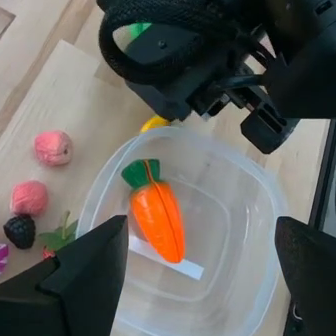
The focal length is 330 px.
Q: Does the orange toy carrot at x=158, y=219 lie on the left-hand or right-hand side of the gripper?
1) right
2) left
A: 2)
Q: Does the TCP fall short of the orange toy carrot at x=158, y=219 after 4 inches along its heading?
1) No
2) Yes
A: 2)
